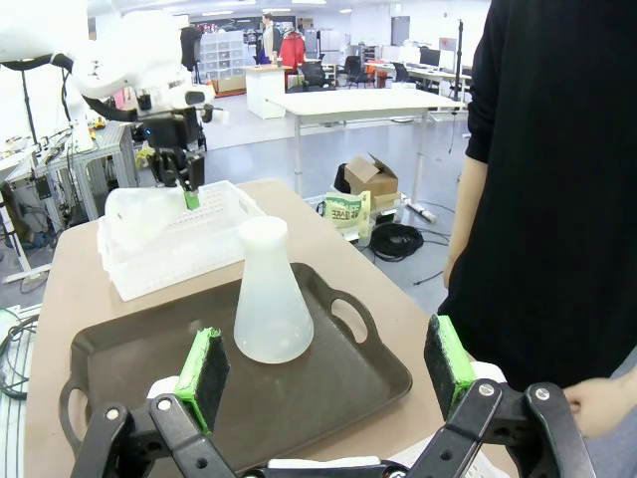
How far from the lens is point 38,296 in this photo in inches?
70.79

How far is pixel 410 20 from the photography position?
5.22m

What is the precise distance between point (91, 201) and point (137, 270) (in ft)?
6.17

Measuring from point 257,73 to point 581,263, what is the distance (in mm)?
5848

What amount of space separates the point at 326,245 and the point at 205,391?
1.830 ft

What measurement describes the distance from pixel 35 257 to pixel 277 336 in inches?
108.95

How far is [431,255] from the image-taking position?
2.10 meters

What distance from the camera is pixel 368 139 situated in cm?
422.9

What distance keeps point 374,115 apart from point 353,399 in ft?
5.63

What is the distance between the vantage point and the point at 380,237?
2.19m

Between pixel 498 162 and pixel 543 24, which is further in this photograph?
pixel 498 162

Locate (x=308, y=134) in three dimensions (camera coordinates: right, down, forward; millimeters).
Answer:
(-139, -1426, 4445)

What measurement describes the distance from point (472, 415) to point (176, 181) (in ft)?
1.96

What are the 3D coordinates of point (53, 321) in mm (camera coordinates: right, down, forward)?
(-445, 124, 480)

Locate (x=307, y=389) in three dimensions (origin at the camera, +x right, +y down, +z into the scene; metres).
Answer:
(-0.014, 0.166, 0.398)

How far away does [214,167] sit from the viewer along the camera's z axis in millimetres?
3573

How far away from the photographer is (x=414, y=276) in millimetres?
1942

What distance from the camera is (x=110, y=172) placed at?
2.68 m

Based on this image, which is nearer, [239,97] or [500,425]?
[500,425]

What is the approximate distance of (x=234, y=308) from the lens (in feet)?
1.70

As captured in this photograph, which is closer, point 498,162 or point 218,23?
point 498,162

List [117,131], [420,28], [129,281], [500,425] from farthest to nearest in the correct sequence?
[420,28]
[117,131]
[129,281]
[500,425]

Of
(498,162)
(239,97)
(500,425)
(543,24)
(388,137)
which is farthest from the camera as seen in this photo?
(239,97)
